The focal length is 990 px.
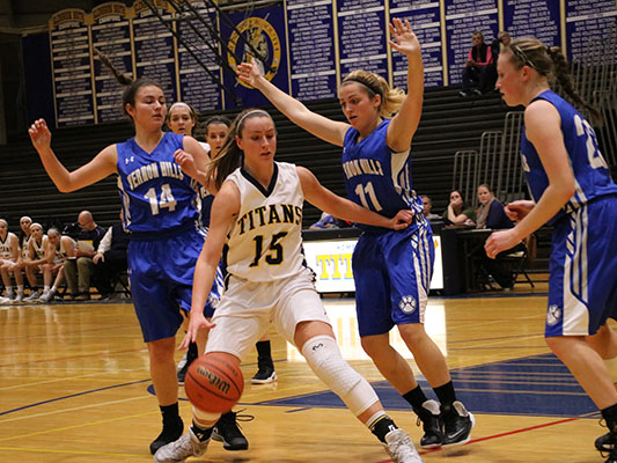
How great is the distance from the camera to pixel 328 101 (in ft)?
62.3

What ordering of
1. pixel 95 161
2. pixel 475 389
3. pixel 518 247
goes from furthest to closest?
pixel 518 247 > pixel 475 389 > pixel 95 161

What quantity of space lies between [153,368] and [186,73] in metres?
17.1

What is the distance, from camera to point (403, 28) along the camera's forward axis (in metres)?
4.28

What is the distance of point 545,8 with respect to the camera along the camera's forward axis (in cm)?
1728

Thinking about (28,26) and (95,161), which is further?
(28,26)

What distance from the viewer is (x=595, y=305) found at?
3.46 metres

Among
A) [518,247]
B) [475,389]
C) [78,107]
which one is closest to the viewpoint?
[475,389]

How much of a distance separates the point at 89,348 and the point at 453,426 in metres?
5.45

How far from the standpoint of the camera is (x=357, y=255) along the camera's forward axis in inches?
176

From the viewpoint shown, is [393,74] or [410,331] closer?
[410,331]

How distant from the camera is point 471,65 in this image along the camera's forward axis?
52.2 feet

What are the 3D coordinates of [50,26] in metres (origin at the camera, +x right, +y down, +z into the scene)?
(-5.96, -4.75, 22.75)

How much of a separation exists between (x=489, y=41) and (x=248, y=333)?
48.0 feet

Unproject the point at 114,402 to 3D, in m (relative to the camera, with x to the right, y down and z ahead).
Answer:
(-1.16, 1.02, 5.90)

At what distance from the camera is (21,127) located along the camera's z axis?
23.1m

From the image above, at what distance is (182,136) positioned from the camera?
476 centimetres

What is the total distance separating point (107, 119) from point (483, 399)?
18123 mm

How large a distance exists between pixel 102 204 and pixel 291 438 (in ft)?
49.6

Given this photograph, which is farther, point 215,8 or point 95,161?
point 215,8

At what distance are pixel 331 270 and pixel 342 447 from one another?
8456 mm

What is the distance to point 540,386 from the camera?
5514mm

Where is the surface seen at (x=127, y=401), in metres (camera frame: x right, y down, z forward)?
(-1.08, 1.02, 5.92)
